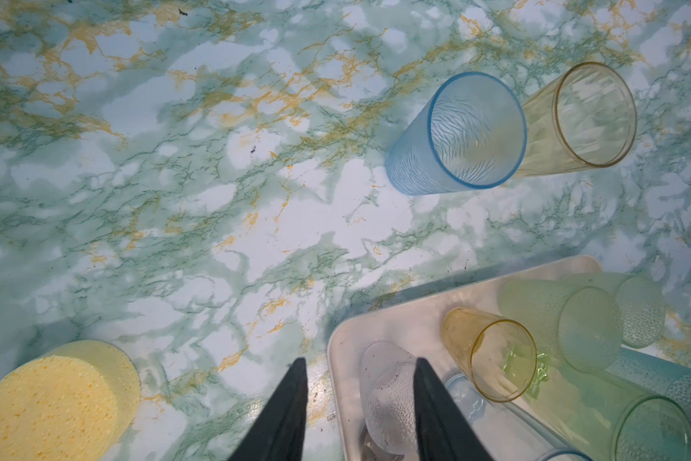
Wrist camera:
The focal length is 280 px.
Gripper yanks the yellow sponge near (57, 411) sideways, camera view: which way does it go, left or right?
right
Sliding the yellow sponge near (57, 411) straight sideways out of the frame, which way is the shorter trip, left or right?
left
